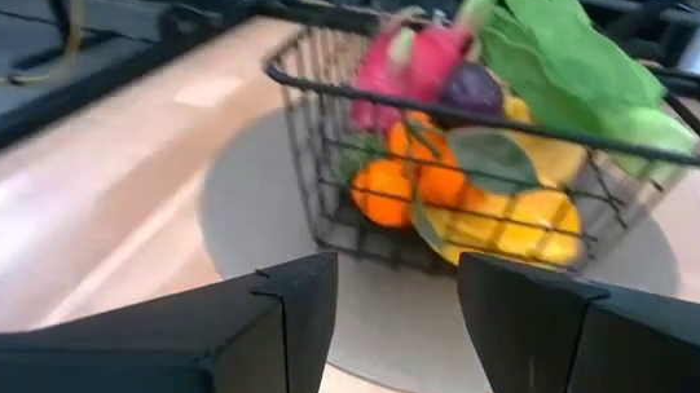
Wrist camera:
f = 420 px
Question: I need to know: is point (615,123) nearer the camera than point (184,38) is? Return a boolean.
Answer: True

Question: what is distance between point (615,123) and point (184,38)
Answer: Around 556 mm.

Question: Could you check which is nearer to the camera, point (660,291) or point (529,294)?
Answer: Should be point (529,294).

